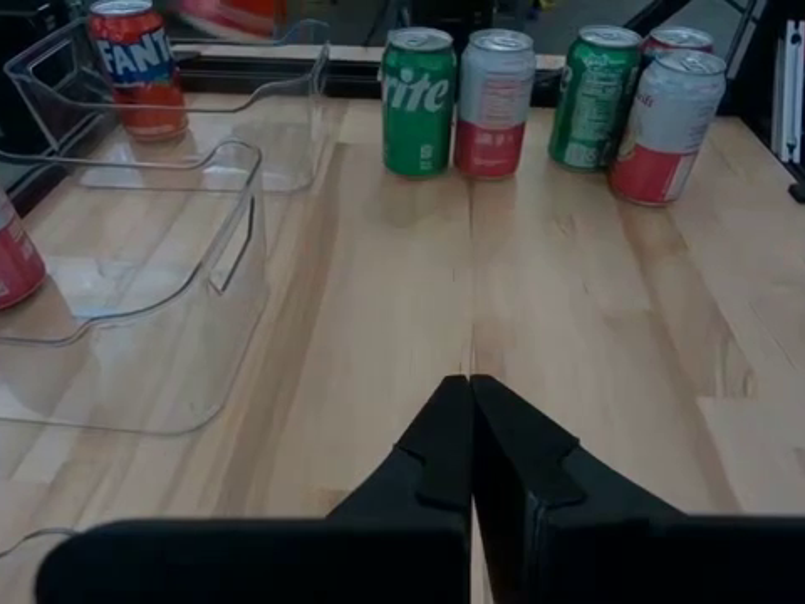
Query: Should a gripper that must stay clear of the green can located at 420,57 avoid moving right from the red soda can located at 681,84, as seen by the camera?
Result: no
Query: If a hook dragged the red soda can located at 681,84 horizontally until it lined up with the picture's centre, would it move right or left?
Result: left
